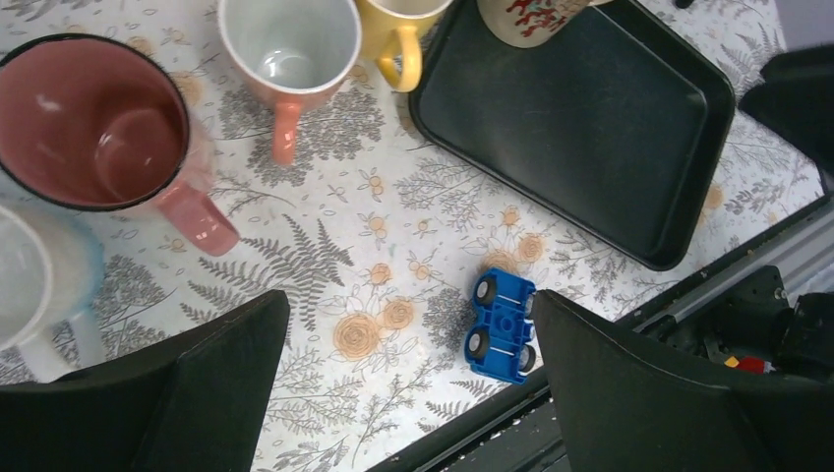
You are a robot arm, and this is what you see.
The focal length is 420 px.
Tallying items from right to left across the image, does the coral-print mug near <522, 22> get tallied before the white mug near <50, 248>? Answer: yes
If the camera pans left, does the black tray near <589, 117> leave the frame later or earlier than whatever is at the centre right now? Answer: earlier
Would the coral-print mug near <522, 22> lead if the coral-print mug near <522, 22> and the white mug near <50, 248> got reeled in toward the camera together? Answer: no
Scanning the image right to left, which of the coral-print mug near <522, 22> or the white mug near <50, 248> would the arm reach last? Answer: the white mug
